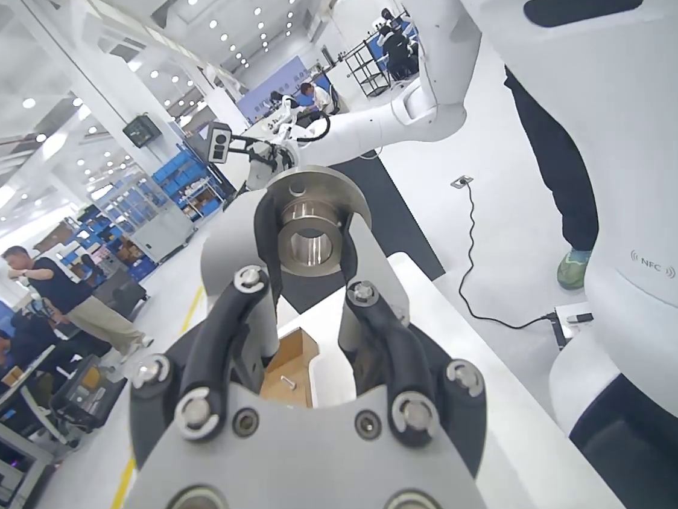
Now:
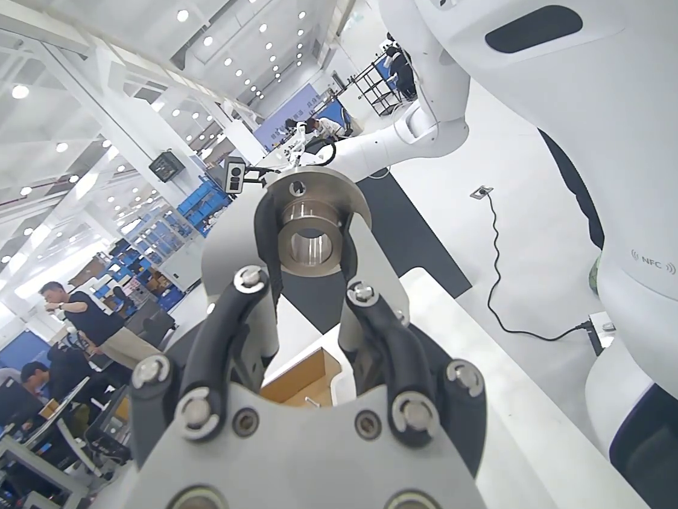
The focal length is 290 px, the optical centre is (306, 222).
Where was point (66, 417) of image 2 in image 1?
[29, 385]
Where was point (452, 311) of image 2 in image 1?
[432, 297]
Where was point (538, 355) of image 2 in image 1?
[502, 342]
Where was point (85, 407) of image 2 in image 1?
[50, 376]
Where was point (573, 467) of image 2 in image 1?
[548, 456]
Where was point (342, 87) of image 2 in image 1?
[331, 64]
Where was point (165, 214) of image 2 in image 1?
[139, 181]
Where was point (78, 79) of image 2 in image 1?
[50, 30]
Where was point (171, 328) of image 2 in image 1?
[142, 298]
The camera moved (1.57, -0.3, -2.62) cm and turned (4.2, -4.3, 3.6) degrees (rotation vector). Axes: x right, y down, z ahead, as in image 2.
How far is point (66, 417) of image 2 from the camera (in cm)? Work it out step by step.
Match in image 1: (29, 385)
Lens distortion: too large to triangulate
Depth ≈ 248.5 cm
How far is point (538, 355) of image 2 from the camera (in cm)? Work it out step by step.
Match in image 1: (502, 342)
Lens distortion: too large to triangulate
Depth ≈ 102.6 cm
